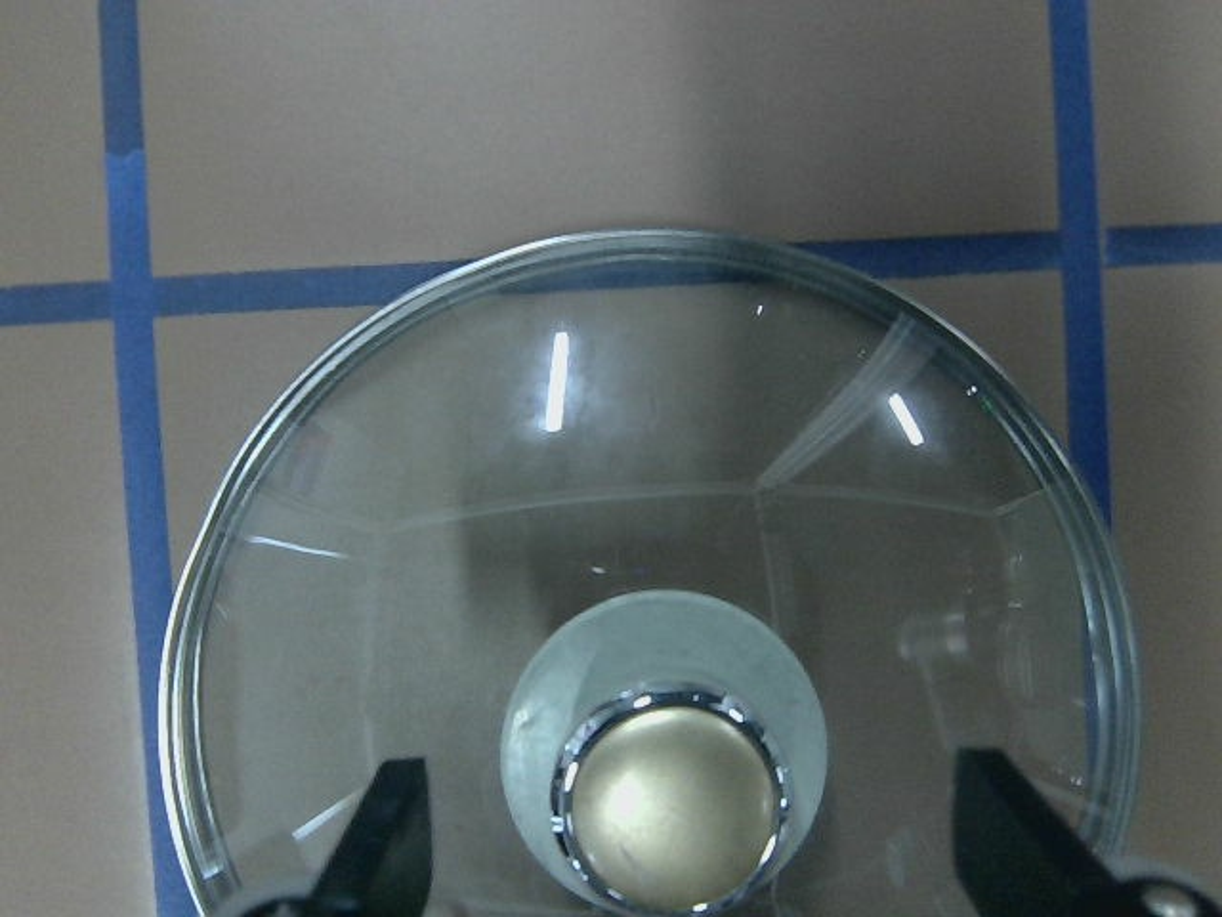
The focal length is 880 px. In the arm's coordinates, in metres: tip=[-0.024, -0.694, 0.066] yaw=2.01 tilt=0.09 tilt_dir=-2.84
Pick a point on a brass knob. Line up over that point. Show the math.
Brass knob: pixel (669, 810)
Spot straight below the gripper: (684, 778)
Gap right in the picture ≈ -0.003 m
Gap up in the picture ≈ -0.005 m
Picture right, in the arm's axes = (cos(yaw), sin(yaw)) = (cos(2.01), sin(2.01)) = (-0.425, 0.905)
Picture up, in the arm's axes = (-sin(yaw), cos(yaw)) = (-0.905, -0.425)
Move = gap right · picture right + gap up · picture up = -0.003 · (-0.425, 0.905) + (-0.005) · (-0.905, -0.425) = (0.006, -0.001) m
Target = tip + move = (-0.024, -0.694) + (0.006, -0.001) = (-0.018, -0.695) m
Distance to move = √(0.006² + (-0.001)²) = 0.006 m
Already lined up (within 0.02 m)? 0.006 < 0.02, so yes
